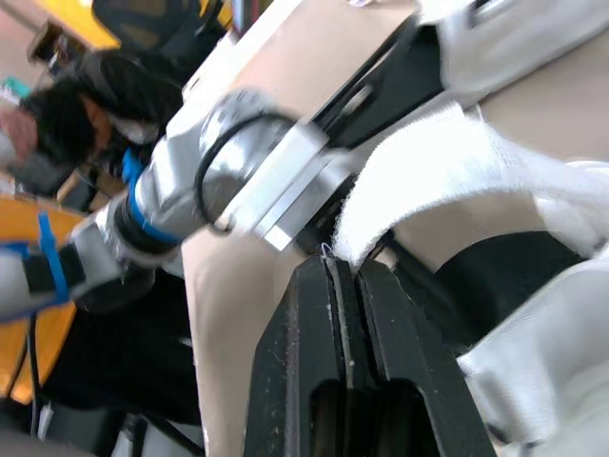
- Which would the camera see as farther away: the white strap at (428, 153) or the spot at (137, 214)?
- Farther: the spot at (137, 214)
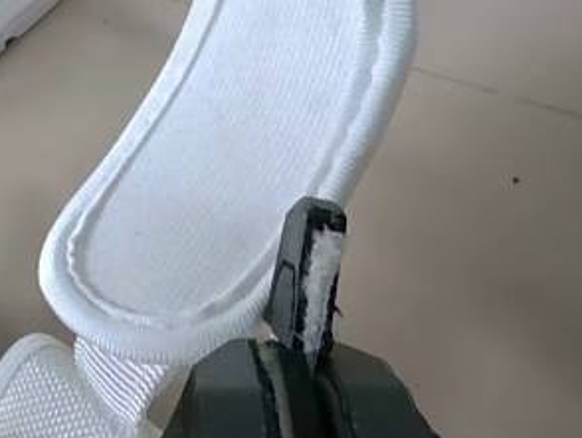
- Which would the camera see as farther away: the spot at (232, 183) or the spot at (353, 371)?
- Farther: the spot at (232, 183)
